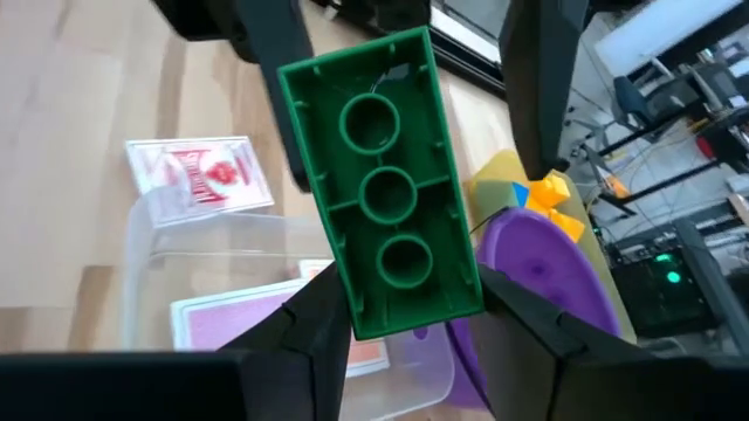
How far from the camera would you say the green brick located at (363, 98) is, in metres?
It's about 0.080 m away.
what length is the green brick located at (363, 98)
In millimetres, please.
Somewhere around 64 mm.
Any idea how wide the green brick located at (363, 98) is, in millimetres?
About 31 mm.
